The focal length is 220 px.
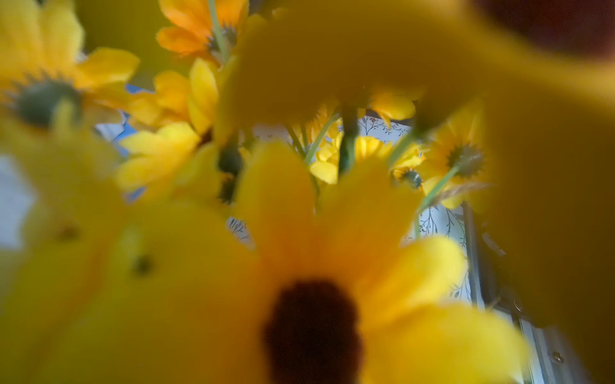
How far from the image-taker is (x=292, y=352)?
0.234 ft

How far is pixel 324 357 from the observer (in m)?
0.071

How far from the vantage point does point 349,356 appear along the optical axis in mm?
73

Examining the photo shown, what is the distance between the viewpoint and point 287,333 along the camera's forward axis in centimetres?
7.6
